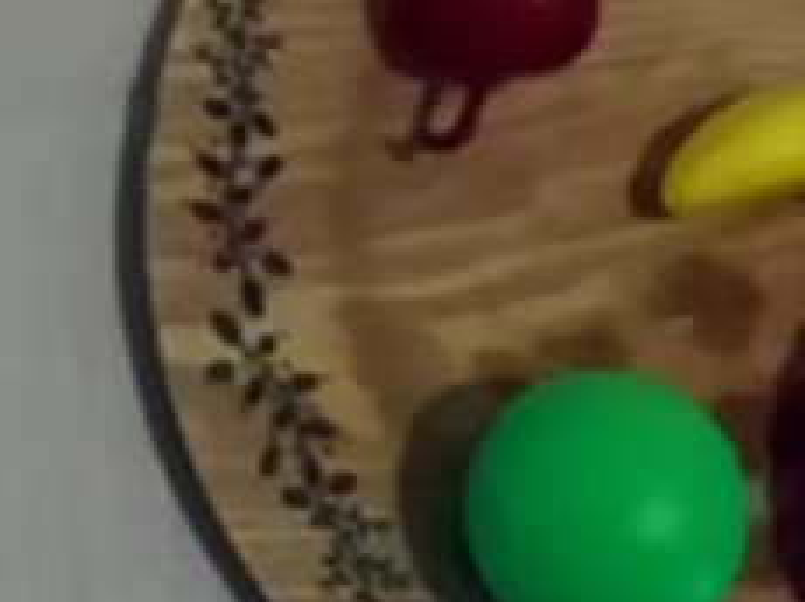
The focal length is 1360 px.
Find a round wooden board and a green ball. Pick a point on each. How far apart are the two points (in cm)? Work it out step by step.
Round wooden board: pixel (376, 288), depth ≈ 35.3 cm
Green ball: pixel (603, 519), depth ≈ 30.9 cm
Gap in the image plane ≈ 7.8 cm
Depth gap = 35.3 − 30.9 = 4.4 cm
Distance = √(gap in the image plane² + depth gap²) = √(7.8² + 4.4²) = 9.0 cm
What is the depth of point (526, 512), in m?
0.31
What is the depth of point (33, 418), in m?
0.32
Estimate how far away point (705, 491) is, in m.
0.32
